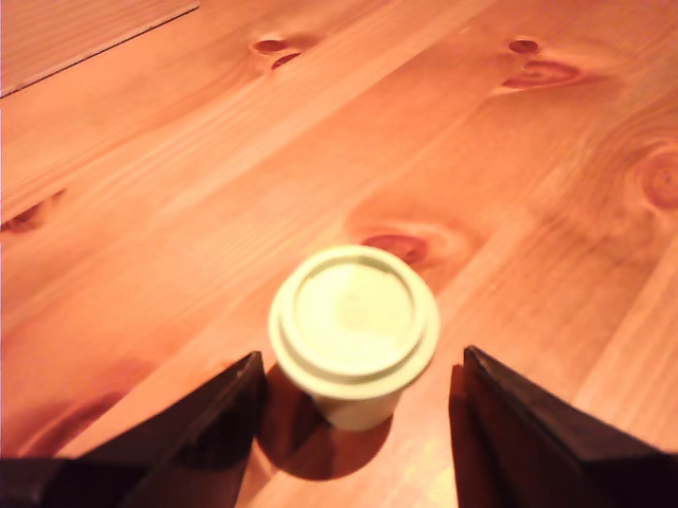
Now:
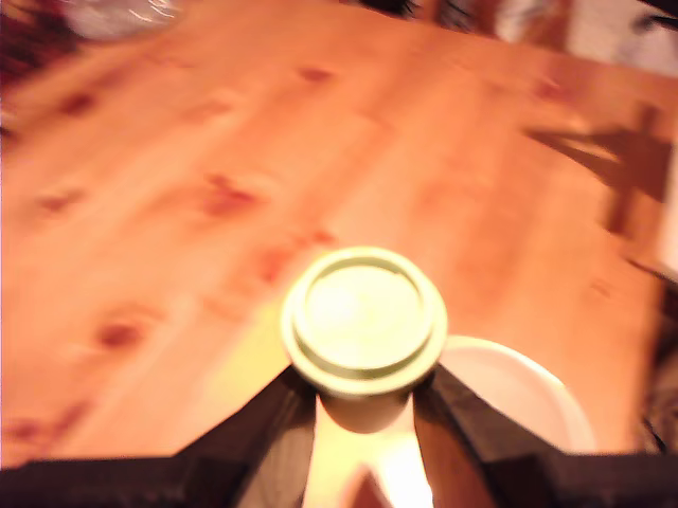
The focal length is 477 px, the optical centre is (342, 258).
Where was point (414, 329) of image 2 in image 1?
moved
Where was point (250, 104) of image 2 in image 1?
out of view
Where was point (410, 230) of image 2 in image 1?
out of view
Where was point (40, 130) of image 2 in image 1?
out of view
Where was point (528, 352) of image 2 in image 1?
out of view
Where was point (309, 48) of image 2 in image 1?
out of view
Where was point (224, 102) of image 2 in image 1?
out of view
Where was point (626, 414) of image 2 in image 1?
out of view
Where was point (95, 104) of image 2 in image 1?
out of view
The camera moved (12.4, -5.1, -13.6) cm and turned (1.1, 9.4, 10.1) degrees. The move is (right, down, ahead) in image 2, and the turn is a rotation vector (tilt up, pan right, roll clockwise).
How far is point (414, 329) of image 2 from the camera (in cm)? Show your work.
Match in image 1: it moved, so can't triangulate
Estimated depth ≈ 10.1 cm
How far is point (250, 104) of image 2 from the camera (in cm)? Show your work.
Match in image 1: out of view, so can't triangulate
Estimated depth ≈ 46.3 cm
